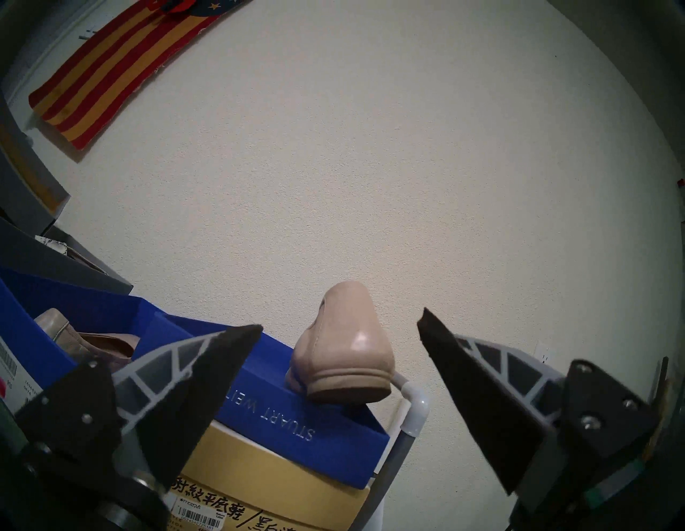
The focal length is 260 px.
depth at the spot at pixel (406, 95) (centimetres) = 60.5
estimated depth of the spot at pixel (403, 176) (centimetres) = 56.4
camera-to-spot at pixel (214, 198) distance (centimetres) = 48.7
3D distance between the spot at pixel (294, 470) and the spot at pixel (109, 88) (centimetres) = 81.5
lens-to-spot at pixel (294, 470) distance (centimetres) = 13.6
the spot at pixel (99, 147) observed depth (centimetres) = 46.0
